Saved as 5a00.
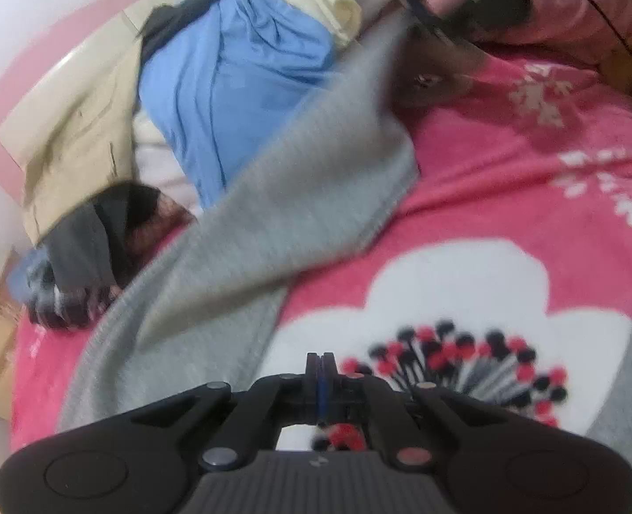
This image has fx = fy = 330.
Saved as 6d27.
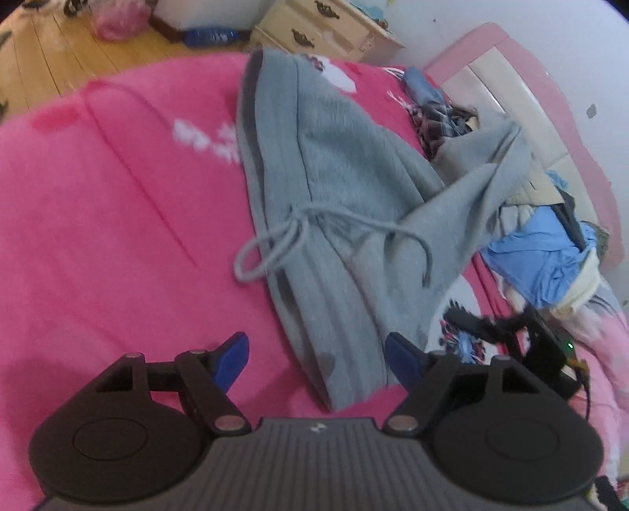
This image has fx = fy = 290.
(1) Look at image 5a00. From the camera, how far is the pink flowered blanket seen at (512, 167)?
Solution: Maybe 20.6 centimeters.
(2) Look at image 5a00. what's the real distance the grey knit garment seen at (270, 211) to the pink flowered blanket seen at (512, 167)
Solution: Roughly 17.9 centimeters in a straight line.
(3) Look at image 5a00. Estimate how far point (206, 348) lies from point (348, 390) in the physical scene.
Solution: Straight line: 14.0 centimeters.
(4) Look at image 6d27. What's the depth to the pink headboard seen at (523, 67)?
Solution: I'd estimate 85.1 centimeters.
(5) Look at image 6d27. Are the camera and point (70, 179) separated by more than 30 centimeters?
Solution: no
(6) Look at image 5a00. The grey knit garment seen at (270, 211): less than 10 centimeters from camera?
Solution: no
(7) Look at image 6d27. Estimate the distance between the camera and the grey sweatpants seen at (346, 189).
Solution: That's 27.7 centimeters.
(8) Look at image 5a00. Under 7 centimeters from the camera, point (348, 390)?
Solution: no
